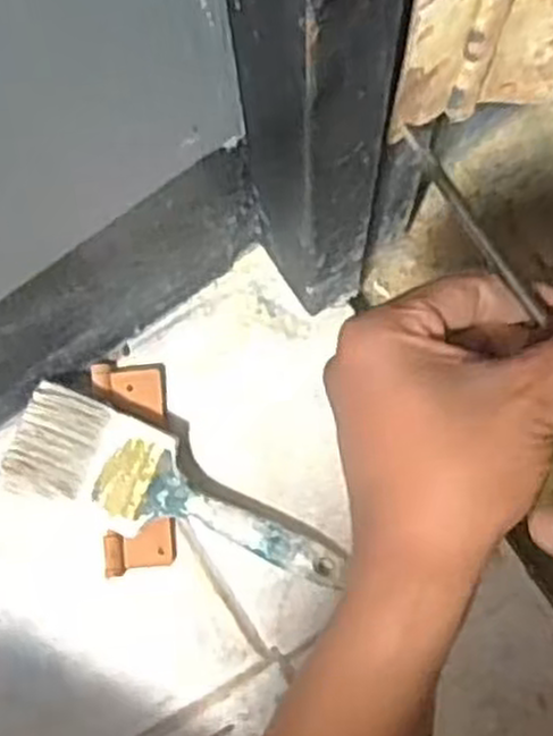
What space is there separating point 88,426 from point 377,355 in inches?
8.46

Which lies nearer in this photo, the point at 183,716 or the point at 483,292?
the point at 483,292

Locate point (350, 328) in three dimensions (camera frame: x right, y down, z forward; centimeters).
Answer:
(2.7, -1.4, 34.9)

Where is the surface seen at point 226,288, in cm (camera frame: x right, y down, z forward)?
(-3.1, -4.5, 53.0)

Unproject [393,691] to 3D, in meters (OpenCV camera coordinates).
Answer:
(0.040, 0.112, 0.298)

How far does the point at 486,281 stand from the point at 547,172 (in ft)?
0.784

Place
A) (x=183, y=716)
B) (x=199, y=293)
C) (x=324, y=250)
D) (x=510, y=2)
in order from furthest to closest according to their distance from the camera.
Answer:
1. (x=199, y=293)
2. (x=183, y=716)
3. (x=324, y=250)
4. (x=510, y=2)

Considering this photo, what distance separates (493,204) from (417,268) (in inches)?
2.35

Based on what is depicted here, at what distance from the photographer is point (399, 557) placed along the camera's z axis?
0.309m

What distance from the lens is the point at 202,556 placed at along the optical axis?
495mm

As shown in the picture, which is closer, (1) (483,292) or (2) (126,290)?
(1) (483,292)

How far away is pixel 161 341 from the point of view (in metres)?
0.525

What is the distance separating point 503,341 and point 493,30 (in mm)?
112

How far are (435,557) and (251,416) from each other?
22.2 centimetres

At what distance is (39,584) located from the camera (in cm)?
48.7

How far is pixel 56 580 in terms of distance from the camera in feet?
1.592

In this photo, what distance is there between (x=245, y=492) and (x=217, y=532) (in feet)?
0.098

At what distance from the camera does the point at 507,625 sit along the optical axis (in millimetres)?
482

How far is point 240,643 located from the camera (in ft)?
1.600

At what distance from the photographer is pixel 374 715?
0.969 feet

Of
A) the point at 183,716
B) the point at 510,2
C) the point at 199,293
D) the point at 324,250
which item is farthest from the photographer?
the point at 199,293

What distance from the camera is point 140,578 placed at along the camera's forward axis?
49.1 cm

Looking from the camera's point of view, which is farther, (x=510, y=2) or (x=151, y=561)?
(x=151, y=561)
